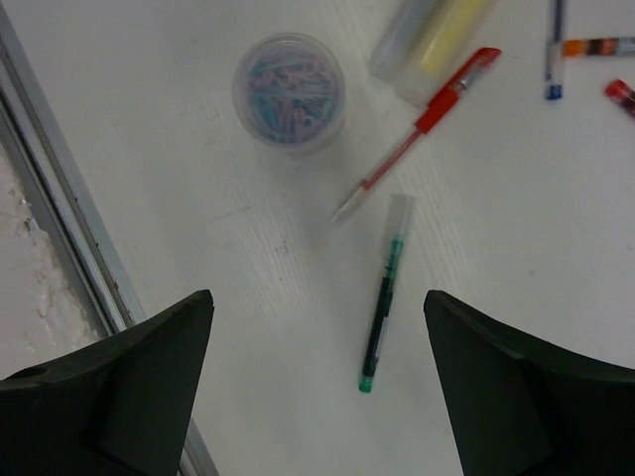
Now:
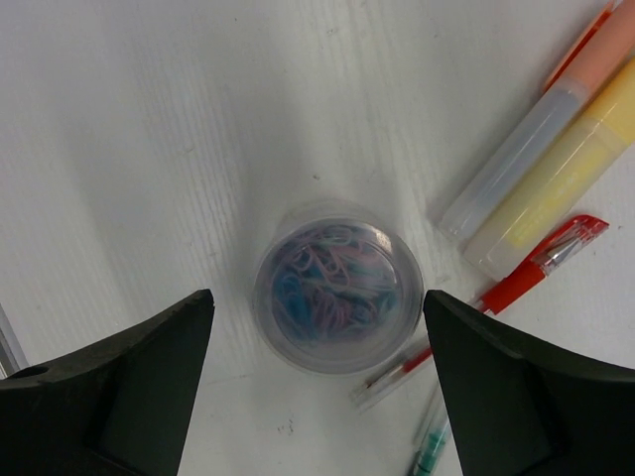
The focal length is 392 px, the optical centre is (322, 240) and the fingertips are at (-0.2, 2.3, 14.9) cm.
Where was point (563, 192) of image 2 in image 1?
[459, 25]
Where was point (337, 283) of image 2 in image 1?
[293, 94]
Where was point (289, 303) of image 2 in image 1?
[263, 113]
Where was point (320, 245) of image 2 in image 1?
[279, 69]
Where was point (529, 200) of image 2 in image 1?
[435, 34]
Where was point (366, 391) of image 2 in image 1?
[338, 211]
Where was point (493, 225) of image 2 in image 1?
[413, 61]
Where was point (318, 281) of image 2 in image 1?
[280, 94]
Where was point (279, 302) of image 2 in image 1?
[257, 113]
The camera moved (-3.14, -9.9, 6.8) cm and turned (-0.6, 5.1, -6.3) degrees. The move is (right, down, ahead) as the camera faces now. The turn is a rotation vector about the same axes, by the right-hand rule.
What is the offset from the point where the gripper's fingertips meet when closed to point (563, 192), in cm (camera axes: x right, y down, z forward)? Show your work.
Match in image 1: (459, 25)
Lens distortion: small
With the camera's turn undone = (459, 25) rotated by (0.6, -5.1, 6.3) degrees = (444, 40)
Disparity in y = 40 - 192 = -152 px
Pixels from centre = 40 - 240 = -200 px
Depth = (focal length · move down - pixels from centre · move ahead) / disparity = (392 · (-9.9) - (-200) · 6.8) / (-152) = (-3880.8 - (-1360)) / (-152) = -2520.8 / (-152) = 16.6 cm
Right of the camera = (x - centre x) · depth / focal length = (563 - 322) · 16.6 / 392 = 10.2 cm
Down from the camera = (y - centre y) · depth / focal length = (192 - 240) · 16.6 / 392 = -2.0 cm
Offset = (right, down, depth) - fingertips = (10.2, -2.0, 16.6) - (-0.2, 2.3, 14.9) = (10.4, -4.3, 1.7) cm
Would closing now pinch that exact spot? no
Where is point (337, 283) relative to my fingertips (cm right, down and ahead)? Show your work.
Match in image 1: (293, 94)
Lens distortion: small
With the camera's turn undone = (293, 94) rotated by (0.6, -5.1, 6.3) degrees = (274, 84)
Disparity in y = 84 - 283 = -199 px
Pixels from centre = 84 - 240 = -156 px
Depth = (focal length · move down - pixels from centre · move ahead) / disparity = (392 · (-9.9) - (-156) · 6.8) / (-199) = (-3880.8 - (-1060.8)) / (-199) = -2820 / (-199) = 14.2 cm
Right of the camera = (x - centre x) · depth / focal length = (337 - 322) · 14.2 / 392 = 0.5 cm
Down from the camera = (y - centre y) · depth / focal length = (283 - 240) · 14.2 / 392 = 1.6 cm
Offset = (right, down, depth) - fingertips = (0.5, 1.6, 14.2) - (-0.2, 2.3, 14.9) = (0.7, -0.7, -0.7) cm
Would closing now pinch that exact spot? maybe
